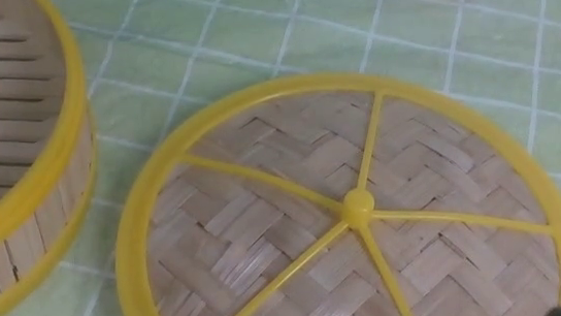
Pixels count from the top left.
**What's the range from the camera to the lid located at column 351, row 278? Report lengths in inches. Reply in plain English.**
The lid located at column 351, row 278 lies at roughly 16.7 in from the camera.

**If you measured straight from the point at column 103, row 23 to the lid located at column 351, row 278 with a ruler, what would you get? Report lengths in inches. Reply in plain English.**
The real-world distance between the point at column 103, row 23 and the lid located at column 351, row 278 is approximately 9.6 in.

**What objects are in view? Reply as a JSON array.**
["round woven lid with yellow rim", "round slatted basket with yellow rim"]

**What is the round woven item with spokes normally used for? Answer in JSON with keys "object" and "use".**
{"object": "woven lid", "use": "covering a basket or steamer"}

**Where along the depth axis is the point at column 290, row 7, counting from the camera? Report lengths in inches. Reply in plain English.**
The point at column 290, row 7 has a depth from the camera of 22.9 in.

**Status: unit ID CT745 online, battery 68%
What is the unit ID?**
CT745

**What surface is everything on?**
A pale green surface with white grid lines

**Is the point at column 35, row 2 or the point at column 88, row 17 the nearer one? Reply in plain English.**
For the point at column 35, row 2 versus the point at column 88, row 17, closer to the camera is the point at column 35, row 2.

